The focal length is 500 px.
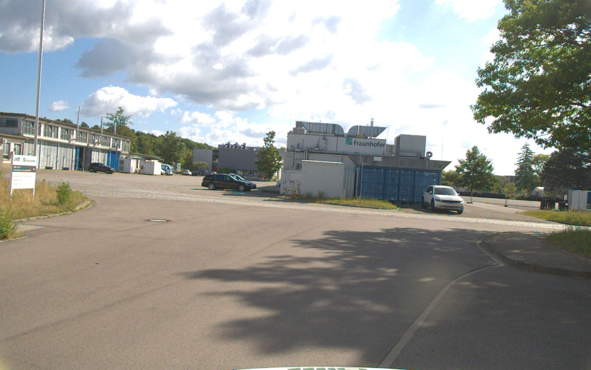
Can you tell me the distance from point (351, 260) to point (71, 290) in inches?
199

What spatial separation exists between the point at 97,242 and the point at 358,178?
2898cm

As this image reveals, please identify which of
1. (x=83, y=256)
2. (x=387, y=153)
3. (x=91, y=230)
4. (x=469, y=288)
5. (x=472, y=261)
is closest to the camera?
(x=469, y=288)

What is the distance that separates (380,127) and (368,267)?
117 feet

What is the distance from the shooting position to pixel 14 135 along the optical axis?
235 ft

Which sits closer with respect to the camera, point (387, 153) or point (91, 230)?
point (91, 230)

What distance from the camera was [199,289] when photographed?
636 cm

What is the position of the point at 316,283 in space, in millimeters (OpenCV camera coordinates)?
(302, 1355, 7211)

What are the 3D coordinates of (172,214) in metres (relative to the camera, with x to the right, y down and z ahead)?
(-4.02, 0.92, 16.44)

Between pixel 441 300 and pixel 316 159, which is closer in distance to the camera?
pixel 441 300

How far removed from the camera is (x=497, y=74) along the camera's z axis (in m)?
18.4

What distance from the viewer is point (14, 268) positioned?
22.3 feet

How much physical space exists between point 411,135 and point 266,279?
122ft

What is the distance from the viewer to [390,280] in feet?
25.7

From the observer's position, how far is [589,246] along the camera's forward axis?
38.0ft

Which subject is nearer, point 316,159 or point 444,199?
point 444,199

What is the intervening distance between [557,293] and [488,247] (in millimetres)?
4807

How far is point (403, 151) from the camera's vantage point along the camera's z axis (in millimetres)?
42579

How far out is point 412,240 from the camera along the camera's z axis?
1276cm

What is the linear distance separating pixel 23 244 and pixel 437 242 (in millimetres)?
9190

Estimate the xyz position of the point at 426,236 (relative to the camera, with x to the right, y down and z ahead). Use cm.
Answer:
(370, 138, 1403)

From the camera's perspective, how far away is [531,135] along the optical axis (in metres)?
20.4

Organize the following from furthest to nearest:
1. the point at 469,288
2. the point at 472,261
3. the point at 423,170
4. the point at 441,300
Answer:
1. the point at 423,170
2. the point at 472,261
3. the point at 469,288
4. the point at 441,300
